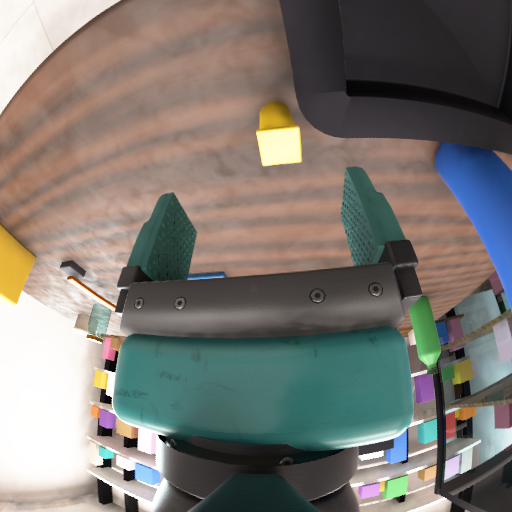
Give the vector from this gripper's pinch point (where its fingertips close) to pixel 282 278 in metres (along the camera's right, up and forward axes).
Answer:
(0.005, -0.038, -0.060)

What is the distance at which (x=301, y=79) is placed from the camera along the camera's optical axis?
0.355 ft

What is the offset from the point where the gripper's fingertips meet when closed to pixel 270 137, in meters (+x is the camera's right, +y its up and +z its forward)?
(0.006, 0.045, 0.004)

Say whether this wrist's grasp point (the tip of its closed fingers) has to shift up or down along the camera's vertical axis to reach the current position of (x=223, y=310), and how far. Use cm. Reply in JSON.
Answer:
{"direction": "down", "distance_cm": 4.7}

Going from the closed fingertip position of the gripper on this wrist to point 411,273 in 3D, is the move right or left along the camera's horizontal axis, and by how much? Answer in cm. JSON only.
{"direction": "right", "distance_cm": 5.1}

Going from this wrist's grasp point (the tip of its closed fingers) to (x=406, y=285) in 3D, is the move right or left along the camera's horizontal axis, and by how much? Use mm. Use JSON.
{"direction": "right", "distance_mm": 48}

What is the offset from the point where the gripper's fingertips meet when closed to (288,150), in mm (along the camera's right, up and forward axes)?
(19, 39, 11)

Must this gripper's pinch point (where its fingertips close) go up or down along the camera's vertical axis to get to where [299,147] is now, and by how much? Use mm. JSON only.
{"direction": "up", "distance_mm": 41}

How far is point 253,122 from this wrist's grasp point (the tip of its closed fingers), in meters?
0.104

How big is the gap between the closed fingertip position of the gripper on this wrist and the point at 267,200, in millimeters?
138

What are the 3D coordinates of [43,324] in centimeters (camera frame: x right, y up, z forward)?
(-238.6, -76.9, 165.4)

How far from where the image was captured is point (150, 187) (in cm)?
24.2

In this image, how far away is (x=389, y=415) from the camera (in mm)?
39

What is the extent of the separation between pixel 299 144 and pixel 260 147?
26 mm

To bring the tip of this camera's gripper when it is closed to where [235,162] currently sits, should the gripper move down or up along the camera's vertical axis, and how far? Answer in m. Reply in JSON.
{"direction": "up", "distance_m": 0.065}

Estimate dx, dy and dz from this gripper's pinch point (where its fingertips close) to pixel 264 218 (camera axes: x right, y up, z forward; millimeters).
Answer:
(8, 17, 159)

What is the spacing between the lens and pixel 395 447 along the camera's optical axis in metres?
1.085

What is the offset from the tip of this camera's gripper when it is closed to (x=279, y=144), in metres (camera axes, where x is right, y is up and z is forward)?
(0.012, 0.042, 0.008)

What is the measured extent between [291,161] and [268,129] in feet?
0.095

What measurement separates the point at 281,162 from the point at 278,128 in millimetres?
26
